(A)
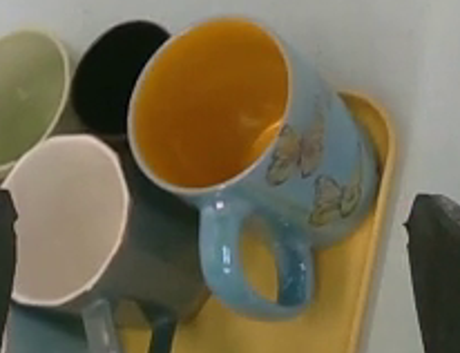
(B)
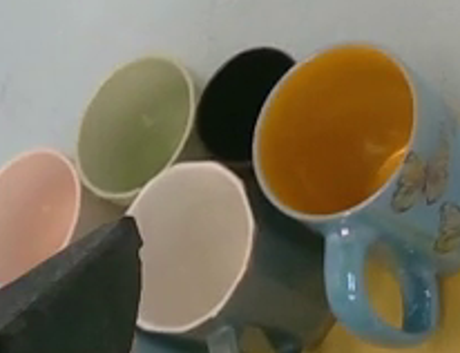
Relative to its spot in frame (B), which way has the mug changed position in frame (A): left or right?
Left.
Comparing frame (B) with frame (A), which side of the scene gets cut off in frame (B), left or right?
Right.
